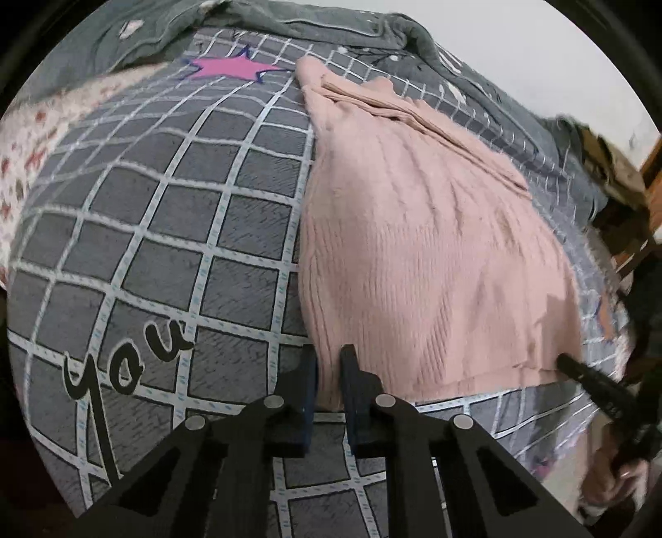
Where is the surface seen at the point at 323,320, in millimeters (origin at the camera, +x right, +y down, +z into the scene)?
(-2, 15, 117)

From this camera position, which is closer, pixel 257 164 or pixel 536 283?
pixel 257 164

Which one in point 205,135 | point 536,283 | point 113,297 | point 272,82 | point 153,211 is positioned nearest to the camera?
point 113,297

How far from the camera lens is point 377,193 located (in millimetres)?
144

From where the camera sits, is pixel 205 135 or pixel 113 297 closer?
pixel 113 297

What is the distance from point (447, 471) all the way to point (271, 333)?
0.096 metres

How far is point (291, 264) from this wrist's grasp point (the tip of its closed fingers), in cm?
5.1

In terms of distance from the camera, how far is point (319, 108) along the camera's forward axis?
0.194 meters

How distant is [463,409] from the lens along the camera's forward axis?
135 millimetres

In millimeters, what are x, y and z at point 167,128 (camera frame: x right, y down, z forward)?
(-118, -118, 133)

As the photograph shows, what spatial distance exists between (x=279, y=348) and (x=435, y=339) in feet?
0.271

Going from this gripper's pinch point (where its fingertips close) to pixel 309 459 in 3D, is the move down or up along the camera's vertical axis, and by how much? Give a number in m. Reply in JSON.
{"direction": "down", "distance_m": 0.046}

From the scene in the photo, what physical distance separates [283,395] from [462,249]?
0.144 m

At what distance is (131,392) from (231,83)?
30.7 cm

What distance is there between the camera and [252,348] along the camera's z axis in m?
0.114

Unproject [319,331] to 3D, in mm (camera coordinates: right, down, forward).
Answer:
(-4, 20, 115)

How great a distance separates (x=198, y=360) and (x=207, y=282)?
3.8 centimetres

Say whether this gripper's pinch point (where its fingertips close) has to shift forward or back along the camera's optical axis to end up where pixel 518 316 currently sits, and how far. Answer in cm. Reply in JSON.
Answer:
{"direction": "forward", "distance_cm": 2.5}

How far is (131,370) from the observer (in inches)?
3.27

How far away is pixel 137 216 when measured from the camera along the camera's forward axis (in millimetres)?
108

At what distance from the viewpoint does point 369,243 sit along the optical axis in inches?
5.12

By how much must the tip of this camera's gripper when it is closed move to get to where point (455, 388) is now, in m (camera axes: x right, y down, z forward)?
(0.079, 0.027, 0.002)

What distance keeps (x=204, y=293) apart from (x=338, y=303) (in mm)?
66

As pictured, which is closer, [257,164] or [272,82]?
[257,164]

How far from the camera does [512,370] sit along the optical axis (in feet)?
0.490

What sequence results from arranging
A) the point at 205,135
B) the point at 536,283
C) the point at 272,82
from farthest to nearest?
the point at 272,82 → the point at 536,283 → the point at 205,135

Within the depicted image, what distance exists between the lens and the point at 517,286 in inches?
6.47
